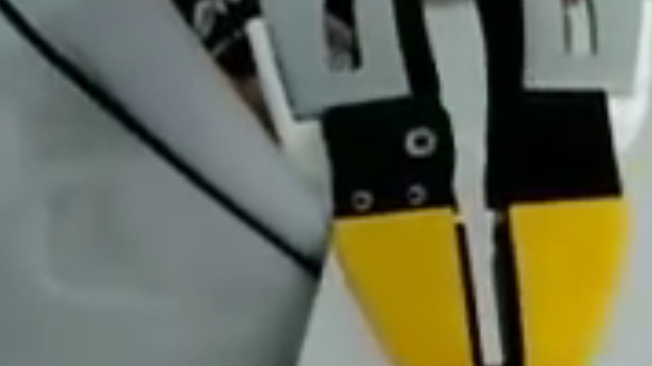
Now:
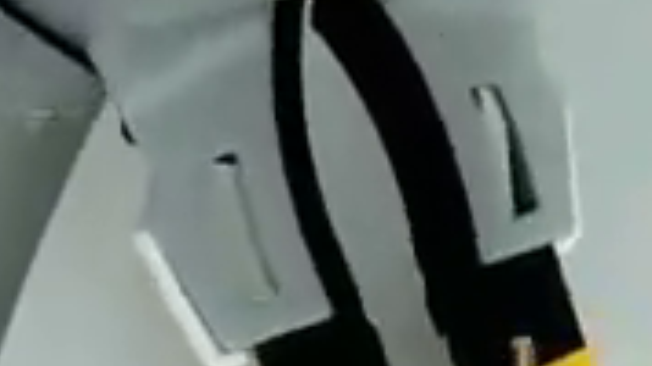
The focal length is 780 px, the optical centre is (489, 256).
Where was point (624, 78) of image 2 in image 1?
out of view
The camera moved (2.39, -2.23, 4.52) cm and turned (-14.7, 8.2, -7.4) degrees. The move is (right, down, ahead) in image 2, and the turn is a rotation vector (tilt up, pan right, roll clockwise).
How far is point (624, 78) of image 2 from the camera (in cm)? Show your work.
Same point in image 1: out of view, so can't triangulate
Estimated depth ≈ 27.0 cm
